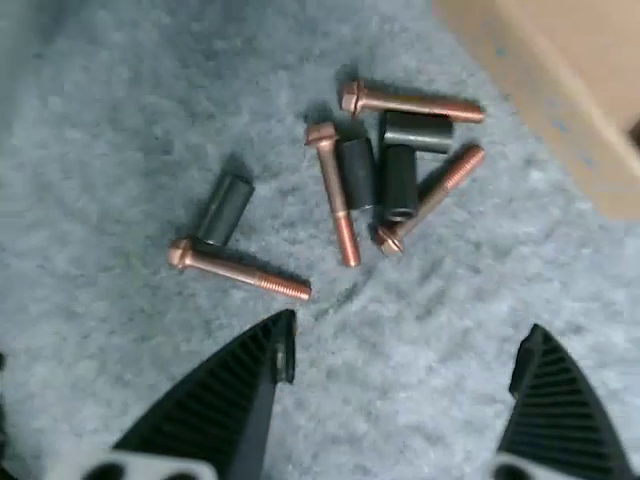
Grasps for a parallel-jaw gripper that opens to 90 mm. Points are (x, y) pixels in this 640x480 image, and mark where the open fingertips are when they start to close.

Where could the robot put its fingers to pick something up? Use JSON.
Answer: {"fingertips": [[231, 300], [255, 242]]}

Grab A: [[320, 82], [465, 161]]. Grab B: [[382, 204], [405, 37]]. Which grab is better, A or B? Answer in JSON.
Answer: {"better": "A", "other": "finger_hits_object"}

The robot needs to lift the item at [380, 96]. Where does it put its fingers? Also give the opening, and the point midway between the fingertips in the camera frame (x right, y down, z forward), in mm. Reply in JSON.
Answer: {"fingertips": [[319, 90], [426, 222]], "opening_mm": 87, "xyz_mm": [22, -43, 232]}

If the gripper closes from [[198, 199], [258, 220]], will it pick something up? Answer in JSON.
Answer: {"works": true}

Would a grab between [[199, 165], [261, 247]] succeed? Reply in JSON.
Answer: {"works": true}

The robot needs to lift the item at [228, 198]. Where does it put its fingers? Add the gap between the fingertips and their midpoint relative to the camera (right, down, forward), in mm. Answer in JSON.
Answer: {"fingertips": [[192, 193], [262, 227]], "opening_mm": 39, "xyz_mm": [-54, -16, 233]}

